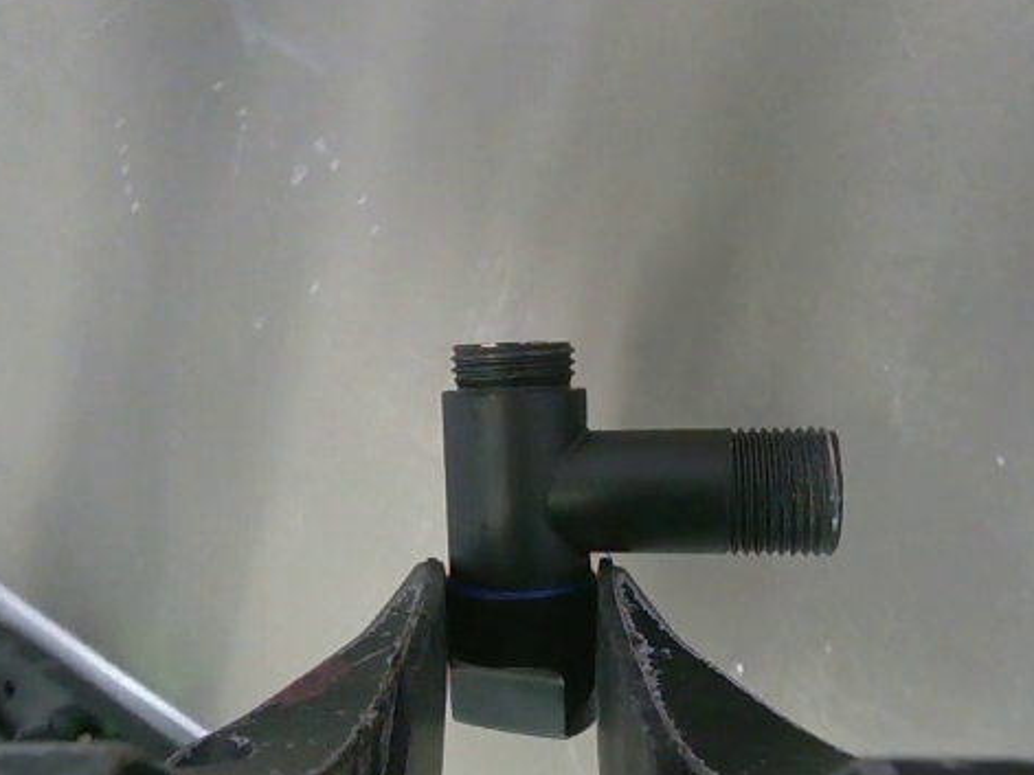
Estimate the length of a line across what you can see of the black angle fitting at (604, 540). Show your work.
Real size ≈ 5.9 cm
Edges: (451, 540), (837, 540)
Size in pixels = 837 - 451 = 386 px
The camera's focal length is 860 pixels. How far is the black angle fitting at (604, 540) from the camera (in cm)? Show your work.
Distance from the camera = focal length × real size / size in pixels = 860 × 5.9 / 386 = 13.1 cm
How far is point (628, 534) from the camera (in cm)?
13.1
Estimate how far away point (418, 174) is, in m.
0.222
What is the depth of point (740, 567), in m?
0.196
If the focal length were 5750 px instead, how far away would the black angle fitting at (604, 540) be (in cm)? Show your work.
Distance from the camera = focal length × real size / size in pixels = 5750 × 5.9 / 386 = 87.9 cm
